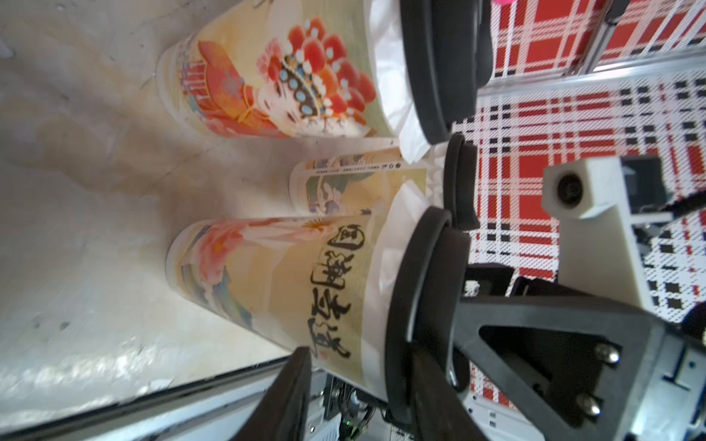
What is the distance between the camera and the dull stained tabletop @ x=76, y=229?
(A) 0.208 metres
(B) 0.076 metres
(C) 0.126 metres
(C) 0.126 metres
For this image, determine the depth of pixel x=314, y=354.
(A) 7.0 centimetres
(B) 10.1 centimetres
(B) 10.1 centimetres
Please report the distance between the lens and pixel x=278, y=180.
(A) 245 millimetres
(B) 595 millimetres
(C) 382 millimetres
(A) 245 millimetres
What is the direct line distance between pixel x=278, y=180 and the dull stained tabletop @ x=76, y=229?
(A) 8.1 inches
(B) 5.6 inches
(B) 5.6 inches
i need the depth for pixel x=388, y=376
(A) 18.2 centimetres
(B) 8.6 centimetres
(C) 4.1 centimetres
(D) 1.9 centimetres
(B) 8.6 centimetres
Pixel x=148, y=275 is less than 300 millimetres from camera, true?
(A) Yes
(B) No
(A) Yes
